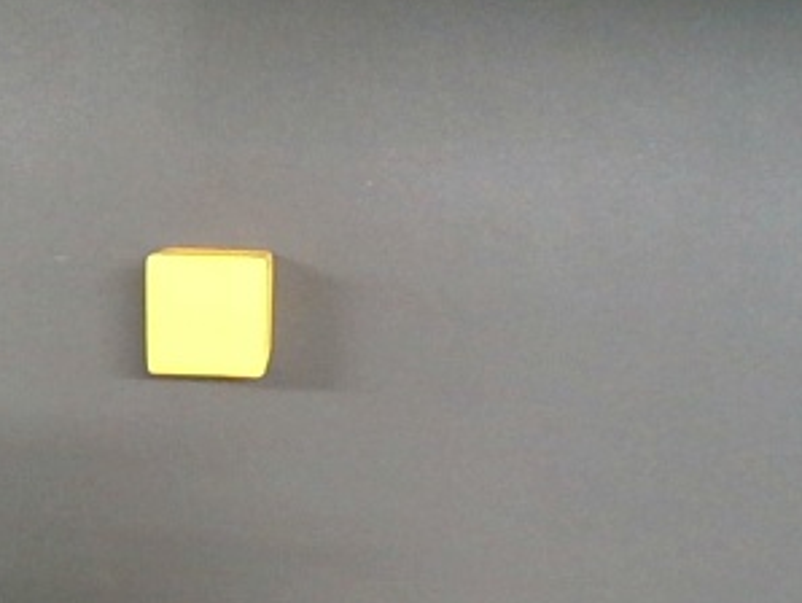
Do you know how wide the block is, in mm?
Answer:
Maybe 51 millimeters.
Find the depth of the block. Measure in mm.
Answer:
It's roughly 431 millimeters from the lens.
